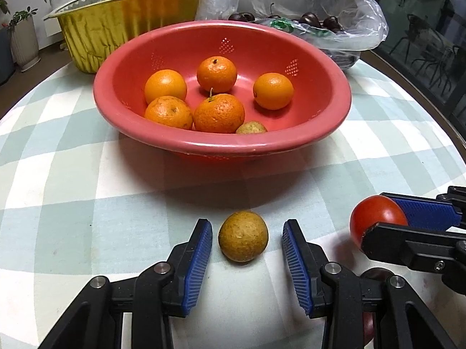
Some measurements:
Tell me if the small yellow-brown round fruit would slide into a 48 millimeters opening without touching the sides. Return a boolean. -> true
Compute the norm of the vector from the red colander bowl seen at (326, 127) to the small yellow-brown round fruit seen at (243, 241). (in millimetres) -> It comes to 75 millimeters.
Which is at a greater distance from the camera, the red colander bowl or the gold foil tray? -> I think the gold foil tray.
